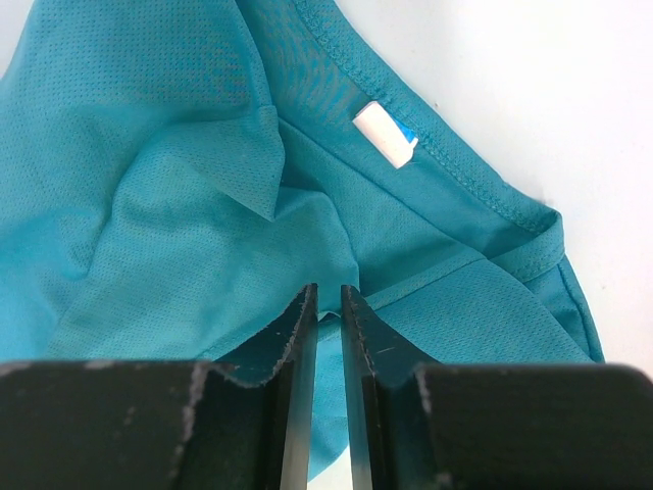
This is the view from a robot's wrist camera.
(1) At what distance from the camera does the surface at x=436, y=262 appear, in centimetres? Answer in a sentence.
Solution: The z-distance from the camera to the surface at x=436, y=262 is 17.4 centimetres.
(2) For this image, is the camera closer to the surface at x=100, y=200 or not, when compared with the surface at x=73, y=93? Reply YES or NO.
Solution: NO
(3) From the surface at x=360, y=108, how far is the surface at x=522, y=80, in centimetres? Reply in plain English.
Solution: Straight-line distance, the surface at x=360, y=108 to the surface at x=522, y=80: 6.4 centimetres.
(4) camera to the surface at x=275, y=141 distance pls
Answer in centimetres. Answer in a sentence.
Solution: Along the camera's viewing axis, the surface at x=275, y=141 is 14.2 centimetres out.
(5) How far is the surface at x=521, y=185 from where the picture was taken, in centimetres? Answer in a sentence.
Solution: The surface at x=521, y=185 is at a depth of 16.9 centimetres.
